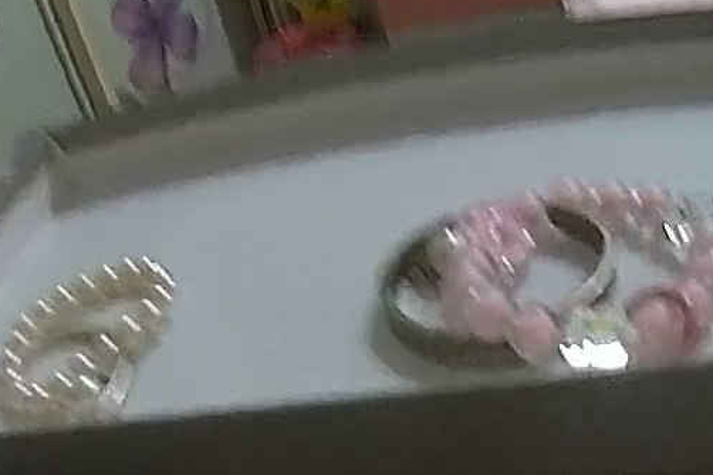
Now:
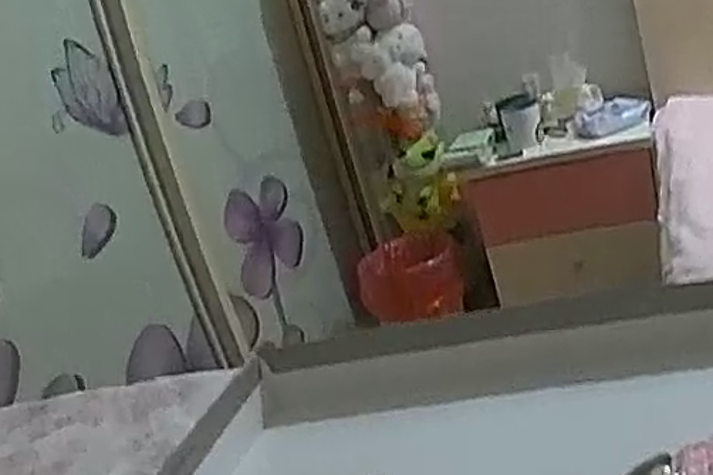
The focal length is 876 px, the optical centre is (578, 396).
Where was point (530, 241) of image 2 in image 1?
[431, 26]
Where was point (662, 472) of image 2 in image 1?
[445, 239]
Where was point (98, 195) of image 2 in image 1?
out of view
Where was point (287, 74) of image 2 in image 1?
out of view
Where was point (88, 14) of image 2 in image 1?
out of view
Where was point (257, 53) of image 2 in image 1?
out of view
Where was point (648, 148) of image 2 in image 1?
out of view
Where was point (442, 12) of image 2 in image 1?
out of view
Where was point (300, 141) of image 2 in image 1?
out of view
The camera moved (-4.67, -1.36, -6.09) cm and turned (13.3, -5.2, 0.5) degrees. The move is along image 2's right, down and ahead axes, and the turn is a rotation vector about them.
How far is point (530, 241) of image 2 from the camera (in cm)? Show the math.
In image 1: (431, 26)
Lens distortion: too large to triangulate
Estimated depth ≈ 211.3 cm
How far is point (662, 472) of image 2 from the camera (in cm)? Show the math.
In image 1: (445, 239)
Lens distortion: small
Corrected for the turn = (445, 239) rotated by (-13.3, 5.2, -0.5) degrees = (527, 445)
Disparity in x = 527 - 662 = -135 px
Pixels from centre = 527 - 578 = -51 px
Depth = (focal length * move right - pixels from centre * move ahead) / disparity = (876 * (-4.67) - (-51) * (-6.09)) / (-135) = (-4090.92 - 310.59) / (-135) = -4401.51 / (-135) = 32.6 cm
